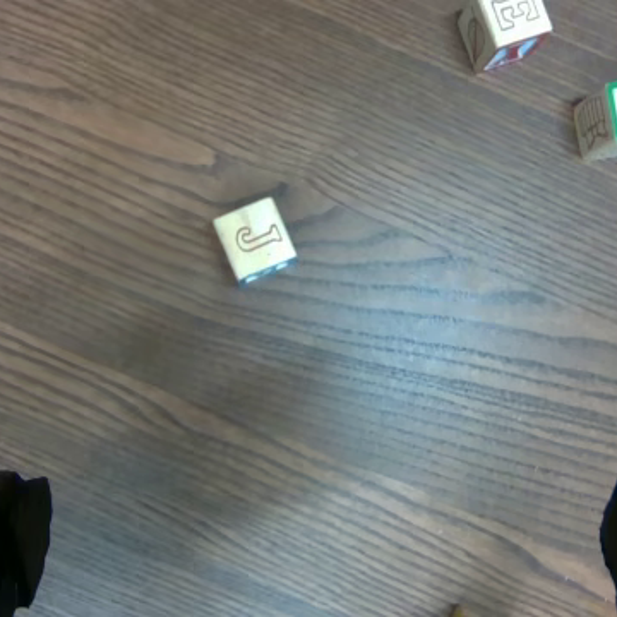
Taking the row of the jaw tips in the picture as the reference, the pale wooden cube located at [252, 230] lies above it.
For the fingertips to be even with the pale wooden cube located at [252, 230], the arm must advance 17.5 cm.
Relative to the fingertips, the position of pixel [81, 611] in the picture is lower.
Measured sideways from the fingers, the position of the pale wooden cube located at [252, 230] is 2.4 cm to the left.
